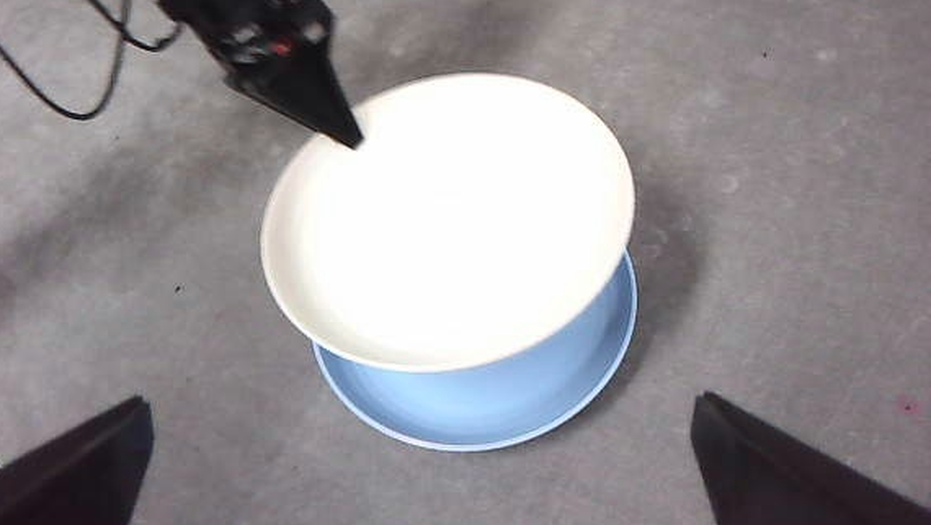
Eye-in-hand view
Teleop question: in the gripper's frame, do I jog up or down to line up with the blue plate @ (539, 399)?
down
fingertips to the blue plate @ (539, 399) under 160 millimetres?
no
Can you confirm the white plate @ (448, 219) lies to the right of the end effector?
yes
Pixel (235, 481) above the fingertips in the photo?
no
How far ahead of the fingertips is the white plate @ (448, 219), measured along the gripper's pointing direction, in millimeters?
approximately 287 millimetres
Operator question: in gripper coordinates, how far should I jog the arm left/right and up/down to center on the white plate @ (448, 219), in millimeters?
right: 15 millimetres / down: 67 millimetres
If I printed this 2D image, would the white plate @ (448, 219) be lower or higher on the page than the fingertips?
higher
